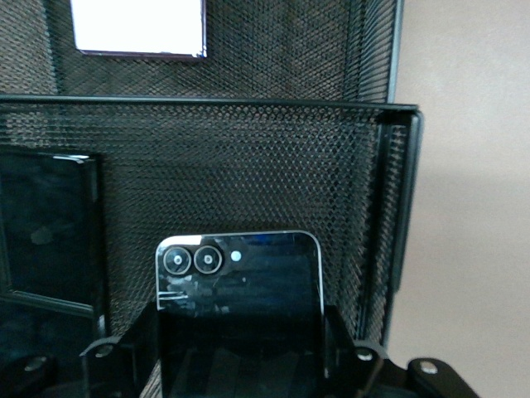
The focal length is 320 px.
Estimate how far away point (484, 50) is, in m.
0.245
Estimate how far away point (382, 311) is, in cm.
14.6
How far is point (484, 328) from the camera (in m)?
0.305
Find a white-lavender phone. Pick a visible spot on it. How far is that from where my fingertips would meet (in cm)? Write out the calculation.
Where the fingertips would meet: at (246, 317), depth ≈ 16.4 cm
White-lavender phone: at (138, 27), depth ≈ 17.6 cm
Ahead = object depth - fingertip depth = 17.6 - 16.4 = 1.2 cm
Right of the fingertips ≈ -6.0 cm
Down from the fingertips ≈ -15.5 cm
Total distance = √(ahead² + right² + down²) = √(1.2² + (-6.0)² + (-15.5)²) = 16.7 cm
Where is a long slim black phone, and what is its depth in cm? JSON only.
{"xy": [46, 240], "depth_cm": 15.7}
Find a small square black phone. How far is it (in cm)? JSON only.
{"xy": [238, 274], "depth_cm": 14.5}
